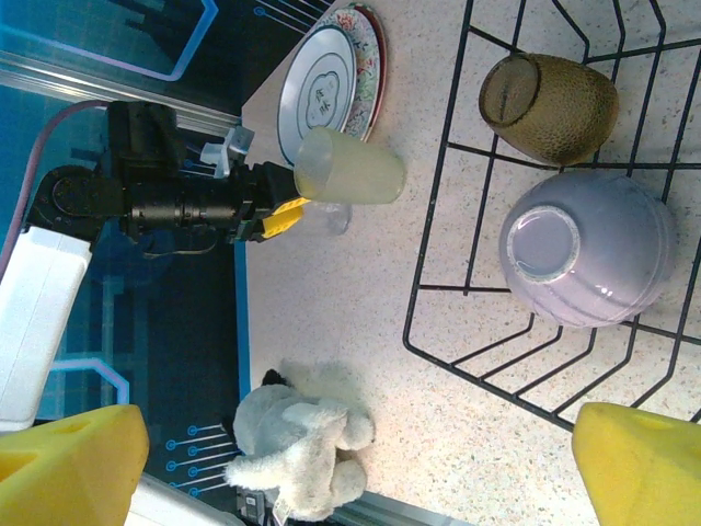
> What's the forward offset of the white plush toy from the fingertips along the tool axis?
27.1 centimeters
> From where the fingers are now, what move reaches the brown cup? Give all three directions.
right by 12.8 centimeters, up by 4.5 centimeters and forward by 22.6 centimeters
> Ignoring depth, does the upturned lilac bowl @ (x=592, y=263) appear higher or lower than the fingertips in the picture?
higher
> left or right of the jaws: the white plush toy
left
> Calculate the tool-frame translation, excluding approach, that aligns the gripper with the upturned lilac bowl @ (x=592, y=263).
right by 14.4 centimeters and down by 4.0 centimeters
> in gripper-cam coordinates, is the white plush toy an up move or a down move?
down
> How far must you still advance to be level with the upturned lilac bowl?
16.6 centimeters
